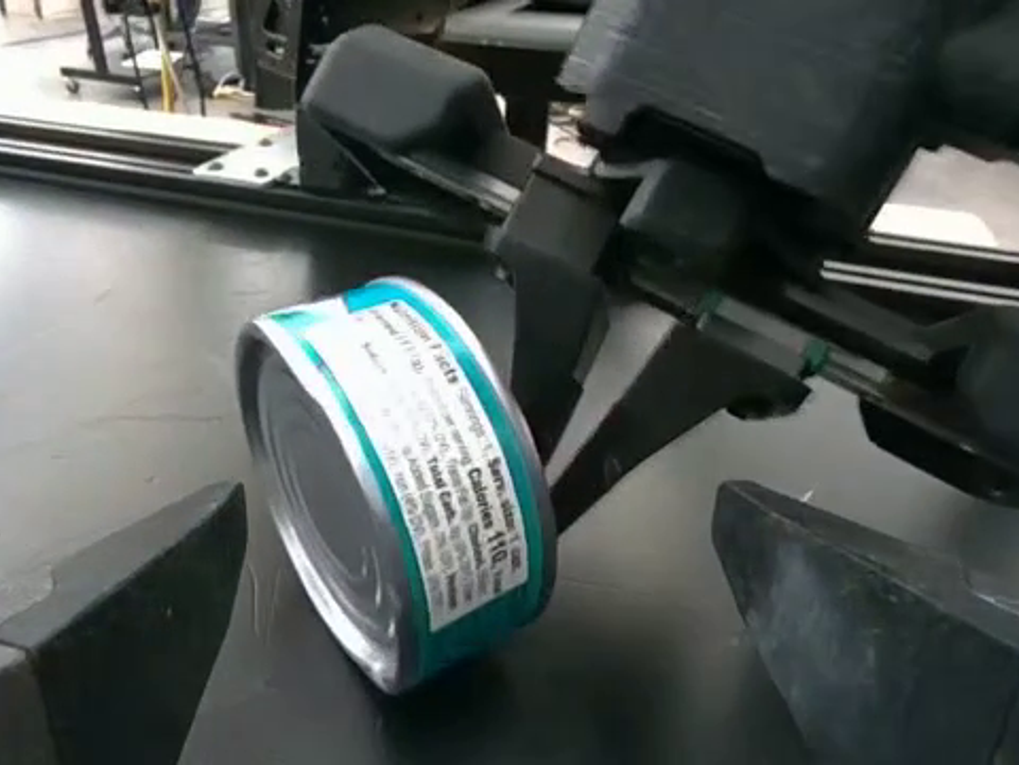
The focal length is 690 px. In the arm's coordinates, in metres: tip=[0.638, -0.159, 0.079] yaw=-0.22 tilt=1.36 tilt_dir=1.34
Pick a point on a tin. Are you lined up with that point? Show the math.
Tin: at (400, 511)
Going straight down, the gripper lands at: (467, 628)
Error right in the image ~ -0.013 m
Error up in the image ~ 0.004 m
Image right, in the arm's axes = (cos(yaw), sin(yaw)) = (cos(-0.22), sin(-0.22)) = (0.976, -0.218)
Image up, in the arm's axes = (-sin(yaw), cos(yaw)) = (0.218, 0.976)
Move = error right * image right + error up * image up = -0.013 * (0.976, -0.218) + 0.004 * (0.218, 0.976) = (-0.012, 0.007) m
New position = tip + move = (0.638, -0.159) + (-0.012, 0.007) = (0.626, -0.152) m
Length of the move = sqrt((-0.012)**2 + 0.007**2) = 0.014 m
Lined up (within 0.02 m)? 0.014 < 0.02, so yes
